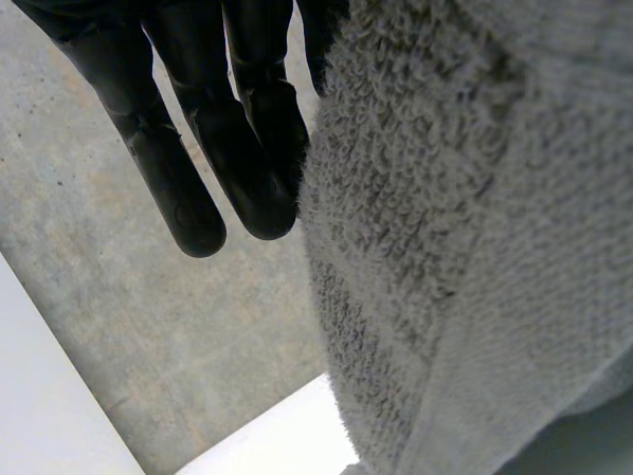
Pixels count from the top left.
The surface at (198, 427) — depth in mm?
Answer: ~641 mm.
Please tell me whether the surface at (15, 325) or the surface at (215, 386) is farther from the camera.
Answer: The surface at (215, 386).
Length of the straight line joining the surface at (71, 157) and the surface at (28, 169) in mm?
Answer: ~66 mm.
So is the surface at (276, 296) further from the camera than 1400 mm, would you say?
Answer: No.
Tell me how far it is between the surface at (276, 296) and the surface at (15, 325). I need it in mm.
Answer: ~359 mm.
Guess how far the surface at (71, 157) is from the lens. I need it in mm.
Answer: ~636 mm.
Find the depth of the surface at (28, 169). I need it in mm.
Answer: ~629 mm.
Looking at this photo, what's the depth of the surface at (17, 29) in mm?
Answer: ~633 mm.
